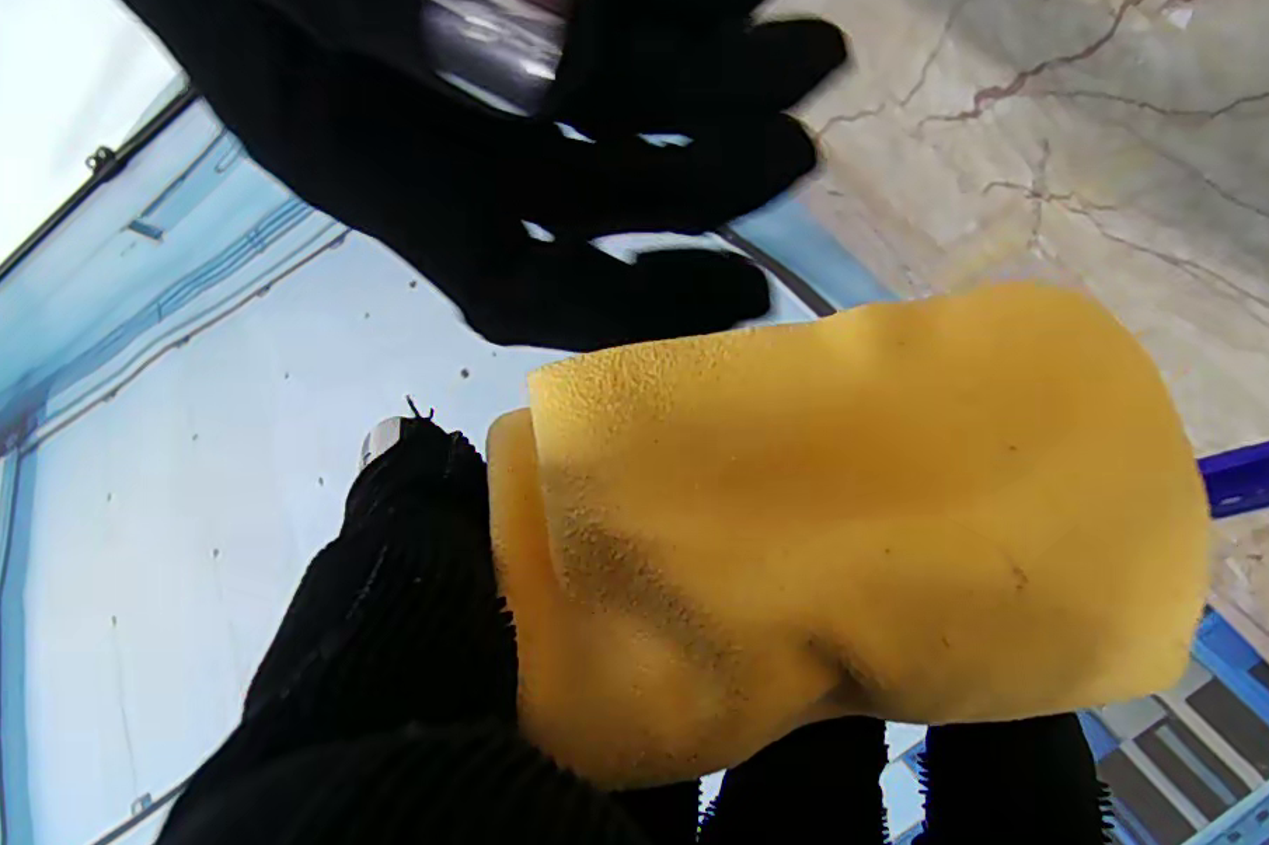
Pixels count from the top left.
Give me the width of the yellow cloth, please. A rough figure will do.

41 millimetres

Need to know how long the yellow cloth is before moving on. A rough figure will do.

68 millimetres

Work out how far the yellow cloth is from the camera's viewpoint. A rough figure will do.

76 millimetres

